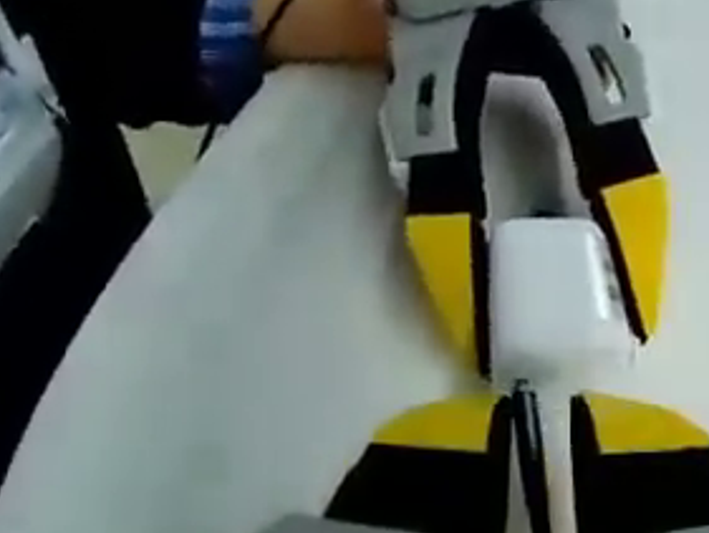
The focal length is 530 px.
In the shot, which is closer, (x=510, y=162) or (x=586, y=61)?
(x=586, y=61)

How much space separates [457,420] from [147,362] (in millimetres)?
127

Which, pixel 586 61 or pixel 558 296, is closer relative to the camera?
pixel 558 296

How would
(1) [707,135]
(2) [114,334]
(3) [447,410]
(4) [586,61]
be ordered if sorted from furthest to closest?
1. (1) [707,135]
2. (2) [114,334]
3. (4) [586,61]
4. (3) [447,410]

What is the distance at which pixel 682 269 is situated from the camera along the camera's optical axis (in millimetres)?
173

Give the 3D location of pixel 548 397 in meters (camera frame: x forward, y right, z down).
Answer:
(0.141, 0.052, 0.038)

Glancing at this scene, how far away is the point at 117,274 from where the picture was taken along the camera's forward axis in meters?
0.220

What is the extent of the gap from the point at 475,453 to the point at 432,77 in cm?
13.5

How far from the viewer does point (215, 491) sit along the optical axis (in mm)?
148

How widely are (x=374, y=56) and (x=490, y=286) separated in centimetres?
22.5

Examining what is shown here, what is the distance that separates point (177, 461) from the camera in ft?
0.512

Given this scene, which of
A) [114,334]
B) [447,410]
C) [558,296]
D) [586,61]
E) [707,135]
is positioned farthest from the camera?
[707,135]

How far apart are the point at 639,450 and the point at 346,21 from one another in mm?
301

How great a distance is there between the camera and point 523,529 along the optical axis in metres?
0.126

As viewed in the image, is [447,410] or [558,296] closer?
[447,410]

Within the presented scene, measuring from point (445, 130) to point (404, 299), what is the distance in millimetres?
61

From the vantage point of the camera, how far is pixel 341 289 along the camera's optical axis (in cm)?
19.7

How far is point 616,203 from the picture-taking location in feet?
0.468

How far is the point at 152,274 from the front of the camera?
0.709 ft

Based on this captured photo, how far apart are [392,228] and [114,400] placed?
5.11 inches

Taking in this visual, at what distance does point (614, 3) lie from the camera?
0.527 ft

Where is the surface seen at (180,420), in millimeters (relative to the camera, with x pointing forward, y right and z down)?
(166, -60, 51)

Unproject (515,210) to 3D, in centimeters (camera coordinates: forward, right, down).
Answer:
(21.1, 6.6, -2.3)
